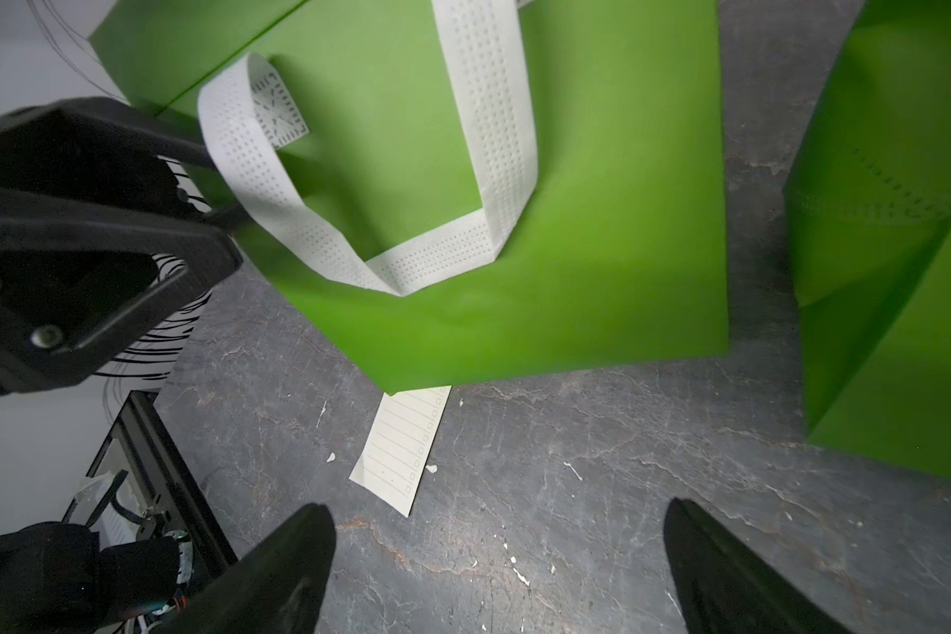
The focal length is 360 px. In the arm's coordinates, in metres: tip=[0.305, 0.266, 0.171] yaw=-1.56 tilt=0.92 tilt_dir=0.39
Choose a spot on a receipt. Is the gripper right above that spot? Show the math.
Receipt: pixel (404, 448)
Where the gripper would land: (608, 488)
Gap right in the picture ≈ -0.168 m
Gap up in the picture ≈ 0.024 m
Picture right, in the arm's axes = (cos(yaw), sin(yaw)) = (cos(-1.56), sin(-1.56)) = (0.011, -1.000)
Picture up, in the arm's axes = (-sin(yaw), cos(yaw)) = (1.000, 0.011)
Move = gap right × picture right + gap up × picture up = -0.168 × (0.011, -1.000) + 0.024 × (1.000, 0.011) = (0.022, 0.168) m
Target = tip + move = (0.305, 0.266) + (0.022, 0.168) = (0.327, 0.434) m
Distance to move = √(0.022² + 0.168²) = 0.169 m
Lined up (within 0.02 m)? 0.169 ≥ 0.02, so no
